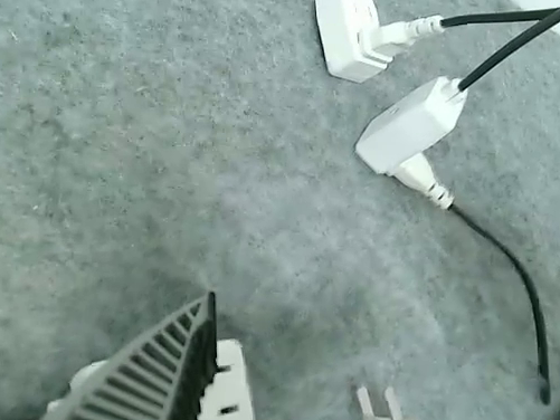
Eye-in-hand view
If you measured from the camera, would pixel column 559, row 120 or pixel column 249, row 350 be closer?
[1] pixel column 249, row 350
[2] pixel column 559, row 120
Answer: 1
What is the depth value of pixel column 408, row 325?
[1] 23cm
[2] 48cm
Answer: 1
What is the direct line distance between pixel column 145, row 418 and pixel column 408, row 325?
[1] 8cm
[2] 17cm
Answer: 2
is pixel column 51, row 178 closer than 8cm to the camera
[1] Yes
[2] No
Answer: 2
